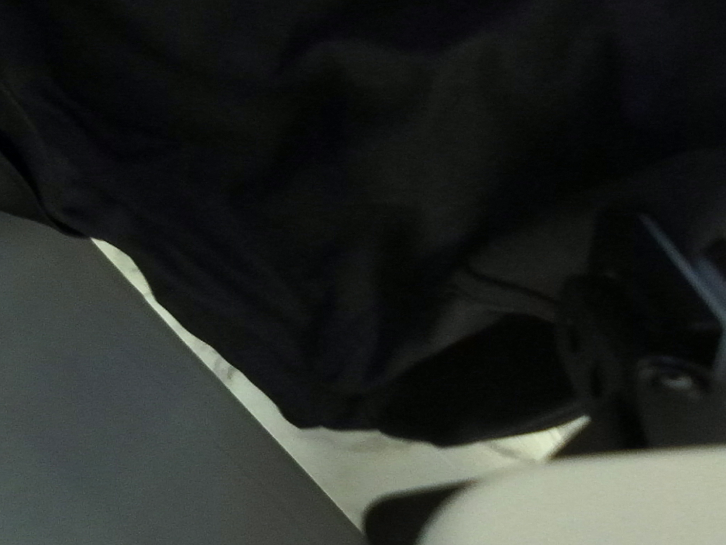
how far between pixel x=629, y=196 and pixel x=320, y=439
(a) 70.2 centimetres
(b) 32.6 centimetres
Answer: (b)
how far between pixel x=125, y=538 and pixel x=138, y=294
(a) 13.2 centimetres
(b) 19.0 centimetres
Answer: (a)
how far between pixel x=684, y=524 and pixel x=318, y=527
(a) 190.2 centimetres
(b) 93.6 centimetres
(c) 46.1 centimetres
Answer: (c)
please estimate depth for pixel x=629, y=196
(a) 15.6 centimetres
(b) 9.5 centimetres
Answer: (a)
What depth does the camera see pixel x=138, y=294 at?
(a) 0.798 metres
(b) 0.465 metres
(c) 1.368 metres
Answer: (b)
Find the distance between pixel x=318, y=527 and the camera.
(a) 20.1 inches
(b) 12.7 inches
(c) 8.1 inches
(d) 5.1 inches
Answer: (a)
